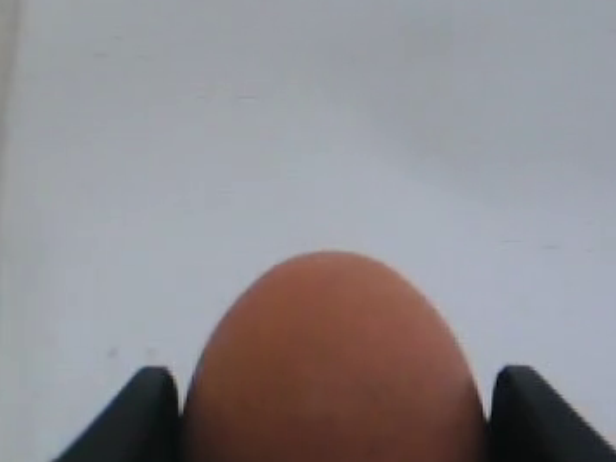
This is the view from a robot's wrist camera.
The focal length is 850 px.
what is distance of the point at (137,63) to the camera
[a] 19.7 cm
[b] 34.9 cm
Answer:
b
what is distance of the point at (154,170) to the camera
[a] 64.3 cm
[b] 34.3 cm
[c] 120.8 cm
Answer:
b
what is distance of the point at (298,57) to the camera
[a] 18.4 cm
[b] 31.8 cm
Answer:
b
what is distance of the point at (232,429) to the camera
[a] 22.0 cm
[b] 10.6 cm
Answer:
b
